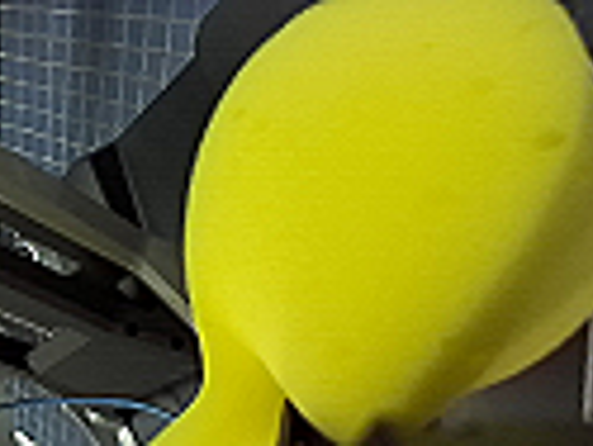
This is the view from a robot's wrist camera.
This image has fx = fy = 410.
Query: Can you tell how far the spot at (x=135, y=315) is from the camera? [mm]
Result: In this image, the depth of the spot at (x=135, y=315) is roughly 240 millimeters.
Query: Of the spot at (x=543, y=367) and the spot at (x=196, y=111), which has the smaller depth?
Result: Measured from the camera, the closer of the spot at (x=543, y=367) and the spot at (x=196, y=111) is the spot at (x=543, y=367).
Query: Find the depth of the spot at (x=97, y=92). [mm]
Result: From where the picture was taken, the spot at (x=97, y=92) is about 803 millimeters away.
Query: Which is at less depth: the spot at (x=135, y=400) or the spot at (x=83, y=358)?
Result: Between the spot at (x=83, y=358) and the spot at (x=135, y=400), the nearer to the camera turns out to be the spot at (x=83, y=358).
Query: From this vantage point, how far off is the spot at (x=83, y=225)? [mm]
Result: The distance between the camera and the spot at (x=83, y=225) comes out to 234 millimeters.
